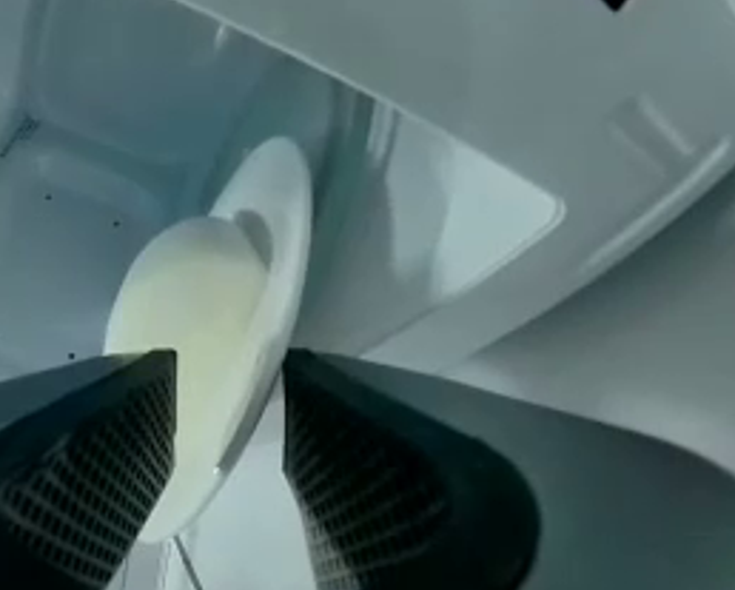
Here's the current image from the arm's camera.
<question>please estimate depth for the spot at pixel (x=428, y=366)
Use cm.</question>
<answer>13.9 cm from the camera.</answer>
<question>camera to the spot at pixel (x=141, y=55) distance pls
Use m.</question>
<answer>Maybe 0.264 m.</answer>
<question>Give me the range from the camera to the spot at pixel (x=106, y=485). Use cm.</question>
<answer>I'd estimate 7.8 cm.</answer>
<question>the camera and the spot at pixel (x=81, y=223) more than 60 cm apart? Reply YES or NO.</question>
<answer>NO</answer>
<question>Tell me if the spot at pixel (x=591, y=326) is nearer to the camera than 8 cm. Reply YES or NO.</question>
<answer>NO</answer>
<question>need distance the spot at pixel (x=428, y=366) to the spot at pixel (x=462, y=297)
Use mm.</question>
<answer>Roughly 46 mm.</answer>
